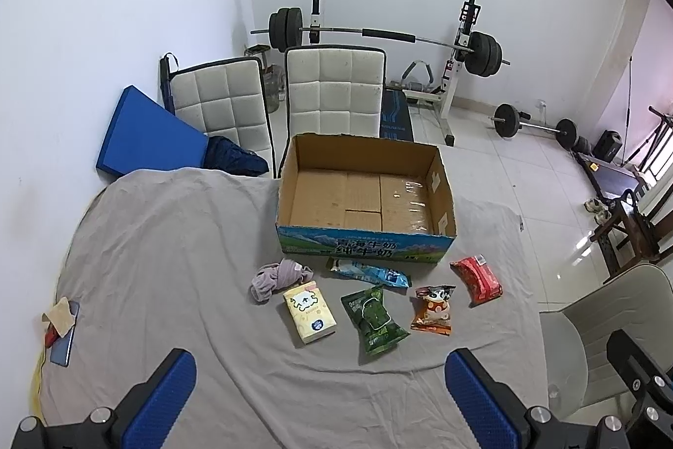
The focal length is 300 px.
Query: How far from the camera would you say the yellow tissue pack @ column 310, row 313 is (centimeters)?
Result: Its depth is about 50.7 cm.
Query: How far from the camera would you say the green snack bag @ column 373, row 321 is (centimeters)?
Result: Its depth is about 50.4 cm.
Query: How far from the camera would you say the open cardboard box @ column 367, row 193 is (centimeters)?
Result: Its depth is about 67.5 cm.
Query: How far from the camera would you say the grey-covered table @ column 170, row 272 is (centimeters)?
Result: Its depth is about 56.8 cm.
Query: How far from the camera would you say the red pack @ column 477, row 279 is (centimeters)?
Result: Its depth is about 54.7 cm.
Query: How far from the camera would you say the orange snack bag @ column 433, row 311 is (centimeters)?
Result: Its depth is about 51.6 cm.
